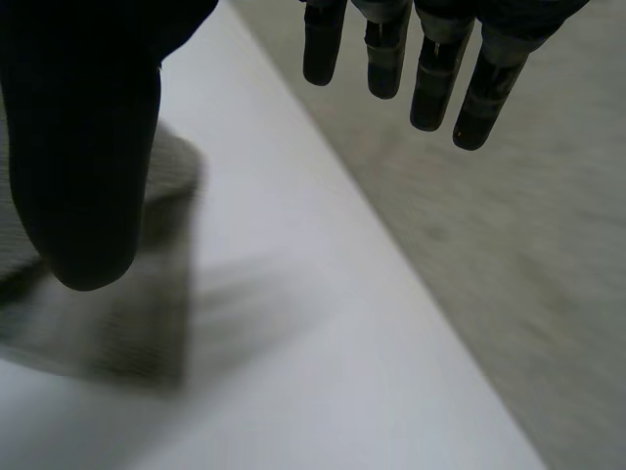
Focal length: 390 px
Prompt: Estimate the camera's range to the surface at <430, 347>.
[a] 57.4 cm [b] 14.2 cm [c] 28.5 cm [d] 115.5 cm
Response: a

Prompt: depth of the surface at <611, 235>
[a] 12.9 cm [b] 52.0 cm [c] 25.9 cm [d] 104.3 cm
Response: b

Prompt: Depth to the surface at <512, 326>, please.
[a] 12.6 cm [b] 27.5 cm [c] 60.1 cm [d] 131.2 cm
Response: c

